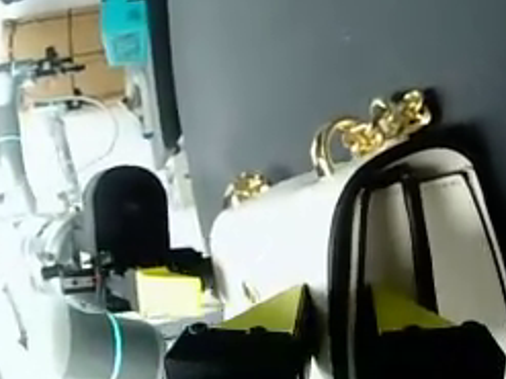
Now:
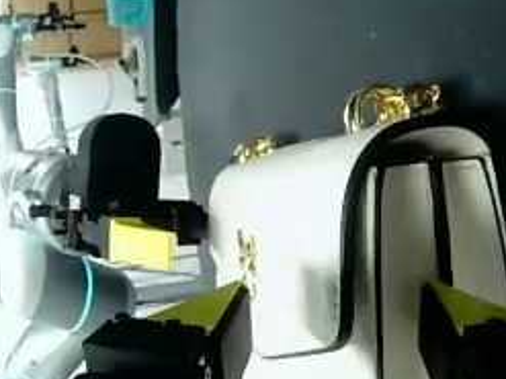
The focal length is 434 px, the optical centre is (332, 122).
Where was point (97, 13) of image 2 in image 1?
[95, 53]
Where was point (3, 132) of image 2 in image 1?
[11, 180]
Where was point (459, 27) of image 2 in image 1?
[441, 24]
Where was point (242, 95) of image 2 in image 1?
[237, 123]
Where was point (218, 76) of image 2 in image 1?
[213, 107]
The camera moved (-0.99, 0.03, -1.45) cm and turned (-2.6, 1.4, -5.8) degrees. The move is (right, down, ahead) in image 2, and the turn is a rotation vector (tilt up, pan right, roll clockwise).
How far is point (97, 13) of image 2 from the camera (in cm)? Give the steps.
In image 1: (95, 53)
Lens distortion: too large to triangulate
Estimated depth ≈ 276.7 cm
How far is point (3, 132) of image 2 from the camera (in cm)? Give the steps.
In image 1: (11, 180)
Lens distortion: too large to triangulate
Estimated depth ≈ 103.0 cm
